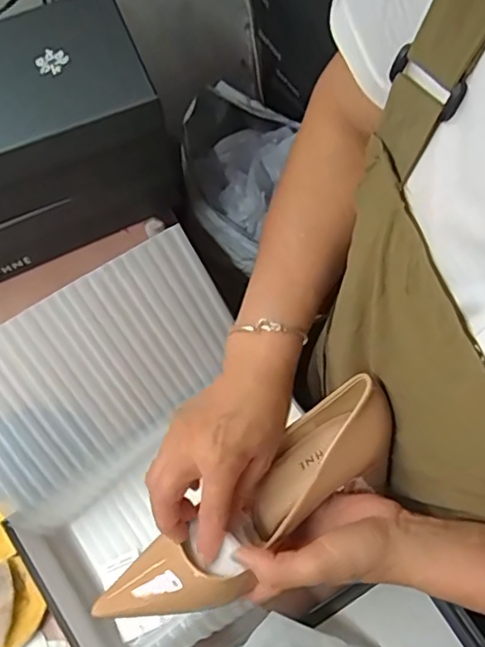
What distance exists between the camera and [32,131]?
59.0 cm

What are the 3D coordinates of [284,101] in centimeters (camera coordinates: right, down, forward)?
(8.7, -45.4, 123.0)

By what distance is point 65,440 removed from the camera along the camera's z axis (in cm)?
54.7

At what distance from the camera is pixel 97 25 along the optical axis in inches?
25.04

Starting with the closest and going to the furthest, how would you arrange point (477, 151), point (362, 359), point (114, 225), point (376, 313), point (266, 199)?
point (477, 151), point (376, 313), point (362, 359), point (114, 225), point (266, 199)

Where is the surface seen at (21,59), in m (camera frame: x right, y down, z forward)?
(-0.227, -0.270, 0.622)

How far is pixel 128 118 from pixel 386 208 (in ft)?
1.27

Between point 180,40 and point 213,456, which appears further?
point 180,40

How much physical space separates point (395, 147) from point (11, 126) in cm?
43.6

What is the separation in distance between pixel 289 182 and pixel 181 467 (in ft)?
0.71

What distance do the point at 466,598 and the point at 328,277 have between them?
8.94 inches

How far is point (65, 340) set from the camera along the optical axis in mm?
533

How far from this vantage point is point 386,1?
0.33 metres

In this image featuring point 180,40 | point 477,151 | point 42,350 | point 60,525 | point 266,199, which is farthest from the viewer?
point 180,40

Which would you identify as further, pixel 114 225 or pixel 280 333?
pixel 114 225

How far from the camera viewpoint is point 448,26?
0.26 metres

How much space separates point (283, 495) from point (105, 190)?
0.43m

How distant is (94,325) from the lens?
0.54 m

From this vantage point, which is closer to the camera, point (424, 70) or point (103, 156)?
point (424, 70)

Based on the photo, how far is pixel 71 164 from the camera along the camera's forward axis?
62.9cm

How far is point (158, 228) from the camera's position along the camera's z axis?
776 mm

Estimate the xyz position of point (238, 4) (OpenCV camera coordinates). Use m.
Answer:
(-0.006, -0.551, 1.054)

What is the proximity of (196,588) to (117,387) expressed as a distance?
22.0 centimetres
